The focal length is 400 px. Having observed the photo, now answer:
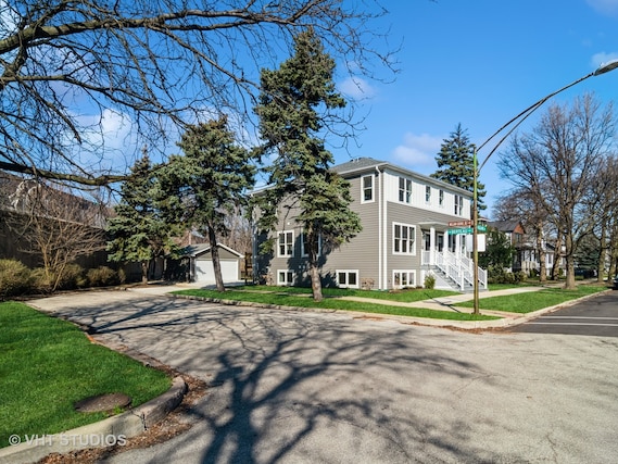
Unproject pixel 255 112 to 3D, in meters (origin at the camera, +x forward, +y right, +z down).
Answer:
(4.98, -0.65, -1.47)

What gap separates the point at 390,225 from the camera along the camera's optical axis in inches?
904

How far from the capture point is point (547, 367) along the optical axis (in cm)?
687

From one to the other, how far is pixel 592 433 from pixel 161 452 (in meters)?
4.37

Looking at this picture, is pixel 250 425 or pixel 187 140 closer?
pixel 250 425

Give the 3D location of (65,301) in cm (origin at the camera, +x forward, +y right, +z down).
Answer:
(1999, -1187, 339)

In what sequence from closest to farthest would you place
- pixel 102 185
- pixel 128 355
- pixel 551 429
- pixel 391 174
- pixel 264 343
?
pixel 551 429 → pixel 102 185 → pixel 128 355 → pixel 264 343 → pixel 391 174

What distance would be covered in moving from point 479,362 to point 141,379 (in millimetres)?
5630

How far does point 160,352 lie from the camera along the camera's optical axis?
816 centimetres

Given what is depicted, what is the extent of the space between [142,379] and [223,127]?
362 centimetres

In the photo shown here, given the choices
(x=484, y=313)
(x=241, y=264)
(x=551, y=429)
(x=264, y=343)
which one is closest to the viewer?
(x=551, y=429)

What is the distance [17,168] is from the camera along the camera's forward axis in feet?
17.6

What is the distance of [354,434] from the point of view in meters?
4.15

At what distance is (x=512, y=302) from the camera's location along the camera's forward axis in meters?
18.2

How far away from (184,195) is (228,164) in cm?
314

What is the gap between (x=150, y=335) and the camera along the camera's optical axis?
401 inches

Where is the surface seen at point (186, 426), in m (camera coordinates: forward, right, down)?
(4.47, -1.35, 2.14)

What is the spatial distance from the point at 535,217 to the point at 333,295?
20894 millimetres

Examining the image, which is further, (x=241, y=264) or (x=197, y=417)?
(x=241, y=264)

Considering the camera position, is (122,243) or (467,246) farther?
(122,243)

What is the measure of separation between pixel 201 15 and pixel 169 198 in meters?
19.3

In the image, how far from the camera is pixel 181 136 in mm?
5298

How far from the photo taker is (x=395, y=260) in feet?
76.2
